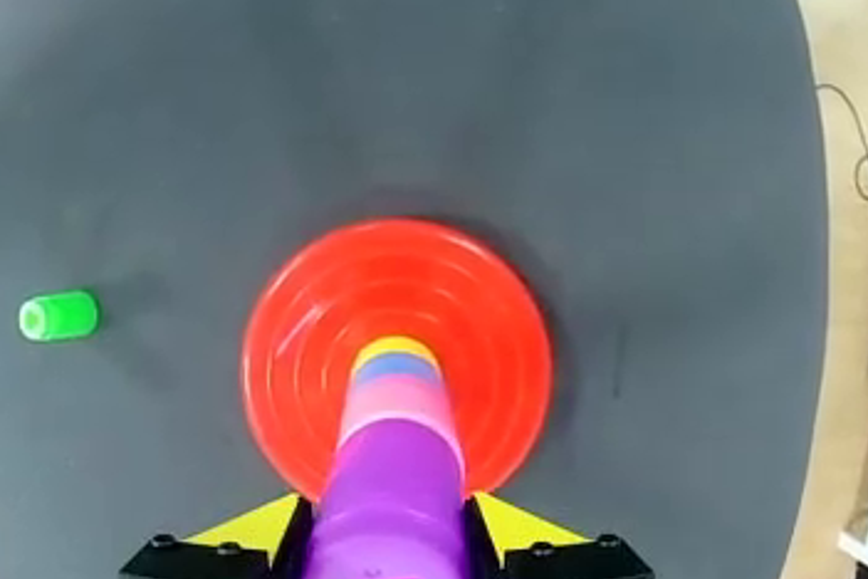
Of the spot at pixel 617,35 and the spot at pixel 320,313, the spot at pixel 617,35 is lower.
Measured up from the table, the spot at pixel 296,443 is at 23 millimetres.
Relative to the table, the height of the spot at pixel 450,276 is 21 millimetres.
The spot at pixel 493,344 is 21 millimetres above the table.
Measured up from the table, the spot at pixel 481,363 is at 22 millimetres.
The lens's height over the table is 290 millimetres.
